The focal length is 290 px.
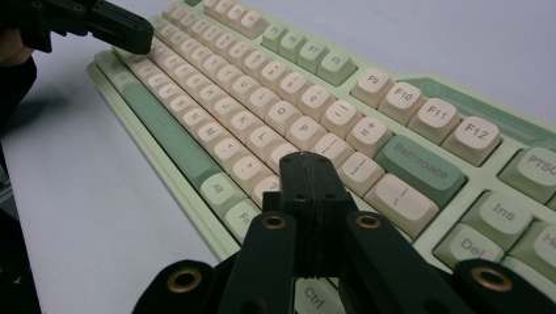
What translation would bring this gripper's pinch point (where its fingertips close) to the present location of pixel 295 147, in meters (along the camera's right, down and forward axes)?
(0.001, -0.012, 0.046)

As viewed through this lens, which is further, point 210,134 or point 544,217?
point 210,134

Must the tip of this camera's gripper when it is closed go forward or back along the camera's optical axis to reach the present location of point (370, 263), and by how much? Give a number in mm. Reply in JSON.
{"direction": "back", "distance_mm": 58}

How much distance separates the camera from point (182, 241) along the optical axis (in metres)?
0.17

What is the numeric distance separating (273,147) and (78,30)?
0.17 m

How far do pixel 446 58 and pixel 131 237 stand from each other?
0.814ft

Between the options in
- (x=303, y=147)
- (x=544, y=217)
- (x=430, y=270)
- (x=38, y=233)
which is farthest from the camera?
(x=38, y=233)

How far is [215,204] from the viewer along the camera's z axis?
0.14 metres

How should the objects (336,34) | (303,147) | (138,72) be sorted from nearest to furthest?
(303,147) → (138,72) → (336,34)

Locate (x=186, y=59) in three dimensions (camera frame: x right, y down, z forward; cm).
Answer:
(-7.2, -7.8, 22.7)

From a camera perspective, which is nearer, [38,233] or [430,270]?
[430,270]

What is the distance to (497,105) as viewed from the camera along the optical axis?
0.14 meters

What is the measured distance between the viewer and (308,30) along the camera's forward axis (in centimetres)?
26.0

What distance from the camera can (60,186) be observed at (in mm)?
210

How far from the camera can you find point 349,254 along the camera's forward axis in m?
0.07

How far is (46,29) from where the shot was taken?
0.20 metres

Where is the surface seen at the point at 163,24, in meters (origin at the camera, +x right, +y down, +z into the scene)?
(-0.103, -0.120, 0.256)

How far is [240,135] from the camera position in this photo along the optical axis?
0.17 m

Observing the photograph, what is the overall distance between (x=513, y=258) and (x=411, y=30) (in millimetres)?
192

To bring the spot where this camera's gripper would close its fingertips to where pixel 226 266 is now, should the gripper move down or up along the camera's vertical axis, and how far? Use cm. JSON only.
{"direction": "down", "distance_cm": 1.7}

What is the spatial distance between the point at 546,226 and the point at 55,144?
31.8cm

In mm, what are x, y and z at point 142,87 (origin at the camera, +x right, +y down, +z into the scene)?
(-103, -53, 216)

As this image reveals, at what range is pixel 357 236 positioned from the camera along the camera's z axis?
62 mm

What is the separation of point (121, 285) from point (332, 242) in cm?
14.1

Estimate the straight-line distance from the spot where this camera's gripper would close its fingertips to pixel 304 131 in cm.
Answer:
4.8

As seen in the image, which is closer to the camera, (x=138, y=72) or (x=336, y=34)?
(x=138, y=72)

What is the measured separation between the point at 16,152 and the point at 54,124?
3.6cm
